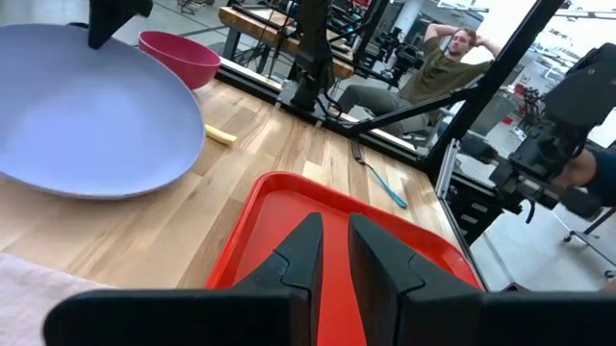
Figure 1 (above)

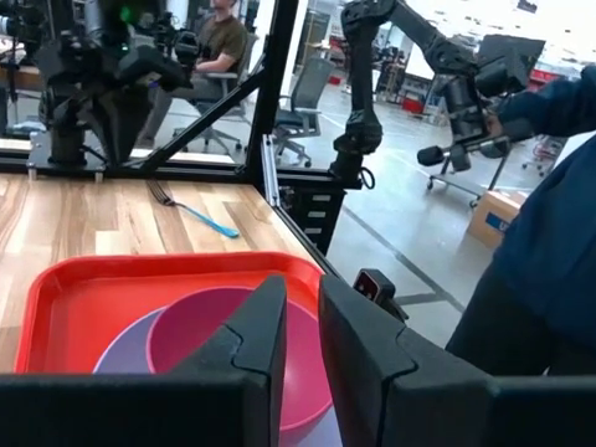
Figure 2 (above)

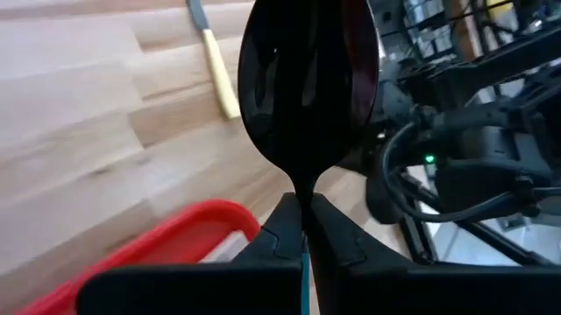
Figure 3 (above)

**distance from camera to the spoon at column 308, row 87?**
9.3 cm from the camera.

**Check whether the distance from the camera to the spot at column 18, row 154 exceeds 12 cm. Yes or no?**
yes

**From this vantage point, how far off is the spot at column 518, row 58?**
Its depth is about 37.0 cm.

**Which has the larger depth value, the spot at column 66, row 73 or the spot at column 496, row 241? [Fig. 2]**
That would be the spot at column 496, row 241.

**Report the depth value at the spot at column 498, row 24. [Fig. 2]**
About 421.8 cm from the camera.

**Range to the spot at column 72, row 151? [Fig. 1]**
32.4 cm, roughly.

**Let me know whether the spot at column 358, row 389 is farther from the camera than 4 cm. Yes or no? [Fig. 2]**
yes

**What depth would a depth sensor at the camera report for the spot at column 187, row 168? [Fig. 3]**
I'd say 30.8 cm.

